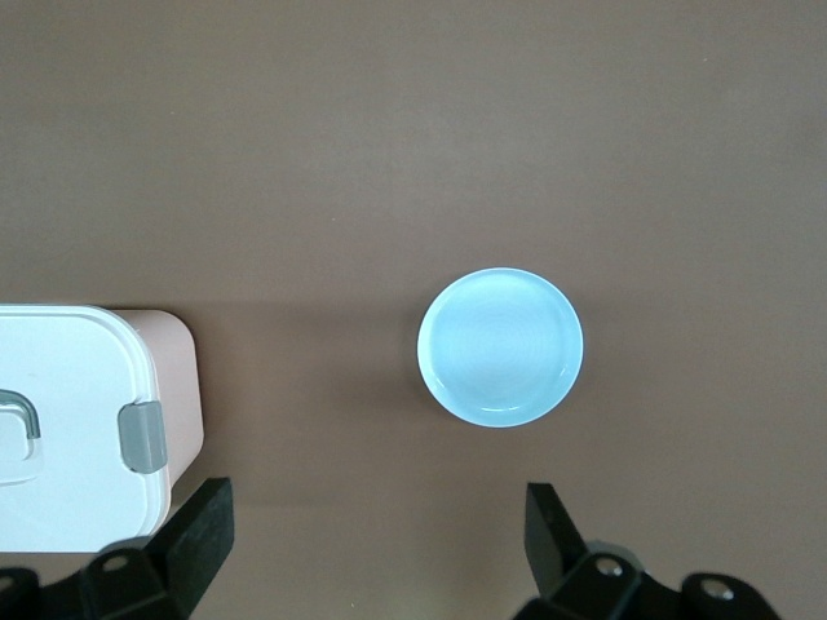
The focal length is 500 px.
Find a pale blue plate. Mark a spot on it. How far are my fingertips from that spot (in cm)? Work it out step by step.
Where the fingertips would meet: pixel (383, 494), depth: about 16.4 cm
Pale blue plate: pixel (500, 335), depth: about 57.5 cm
Forward = object depth - fingertip depth = 57.5 - 16.4 = 41.1 cm
Right of the fingertips: about 10.7 cm
Down from the fingertips: about -3.3 cm
Total distance = sqrt(forward^2 + right^2 + down^2) = sqrt(41.1^2 + 10.7^2 + (-3.3)^2) = 42.6 cm
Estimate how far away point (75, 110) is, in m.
0.551
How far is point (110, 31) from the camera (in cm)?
53.5
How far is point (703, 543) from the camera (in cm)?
60.9
